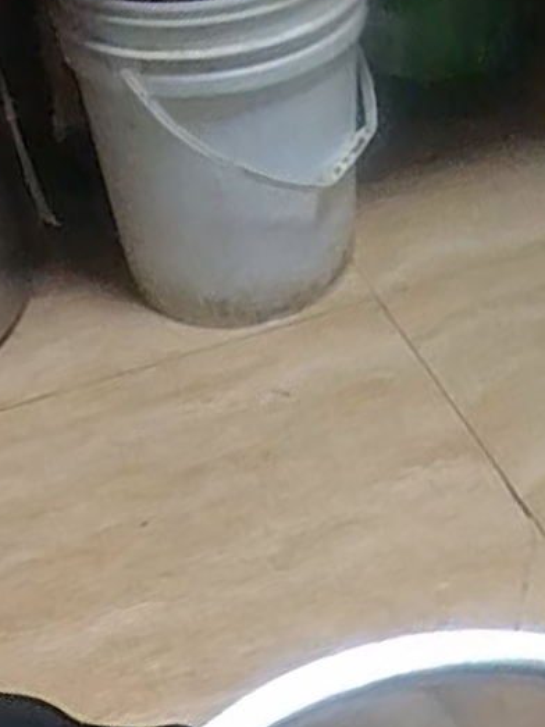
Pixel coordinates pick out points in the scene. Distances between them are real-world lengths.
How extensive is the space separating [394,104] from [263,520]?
2.144 ft

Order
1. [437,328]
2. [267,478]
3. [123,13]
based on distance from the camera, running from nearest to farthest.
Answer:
[123,13], [267,478], [437,328]

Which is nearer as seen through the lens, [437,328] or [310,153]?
[310,153]

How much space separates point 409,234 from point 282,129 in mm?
331

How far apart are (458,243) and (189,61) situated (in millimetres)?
468

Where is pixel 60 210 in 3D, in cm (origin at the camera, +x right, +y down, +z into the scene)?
(-23.4, -16.8, 117.5)

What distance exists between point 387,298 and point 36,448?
1.406ft

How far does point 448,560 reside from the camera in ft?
3.114

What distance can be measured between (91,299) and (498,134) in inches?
22.71

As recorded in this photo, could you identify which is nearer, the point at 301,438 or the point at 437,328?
the point at 301,438

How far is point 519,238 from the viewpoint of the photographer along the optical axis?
1.302m

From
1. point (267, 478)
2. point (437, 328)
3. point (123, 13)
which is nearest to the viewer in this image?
point (123, 13)

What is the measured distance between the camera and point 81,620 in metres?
0.943

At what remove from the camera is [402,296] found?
48.54 inches

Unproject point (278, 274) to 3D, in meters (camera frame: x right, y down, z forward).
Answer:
(0.007, -0.098, 1.180)

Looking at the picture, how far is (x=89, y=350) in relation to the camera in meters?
1.207

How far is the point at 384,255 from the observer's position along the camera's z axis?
128.6 cm

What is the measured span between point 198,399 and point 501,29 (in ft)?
2.033

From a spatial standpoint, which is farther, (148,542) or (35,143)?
(35,143)

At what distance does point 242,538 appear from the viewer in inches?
38.89

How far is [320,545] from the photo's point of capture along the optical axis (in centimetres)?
97.2

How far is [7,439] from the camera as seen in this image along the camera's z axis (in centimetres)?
111.6

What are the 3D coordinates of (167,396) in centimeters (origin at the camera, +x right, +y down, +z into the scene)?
(-11.2, 3.6, 113.1)
